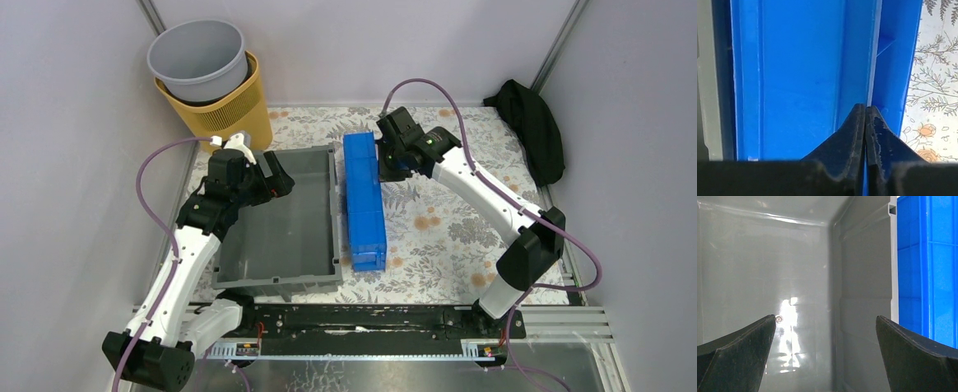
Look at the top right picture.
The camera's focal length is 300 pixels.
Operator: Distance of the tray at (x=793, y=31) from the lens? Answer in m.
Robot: 0.16 meters.
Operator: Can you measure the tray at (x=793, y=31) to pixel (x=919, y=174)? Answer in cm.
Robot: 13 centimeters.
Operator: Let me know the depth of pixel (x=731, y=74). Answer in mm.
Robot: 223 millimeters.
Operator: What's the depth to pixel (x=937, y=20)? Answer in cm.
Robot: 30 centimeters.
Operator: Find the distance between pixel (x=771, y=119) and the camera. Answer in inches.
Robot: 7 inches.
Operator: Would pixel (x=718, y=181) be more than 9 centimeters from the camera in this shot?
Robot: Nope.
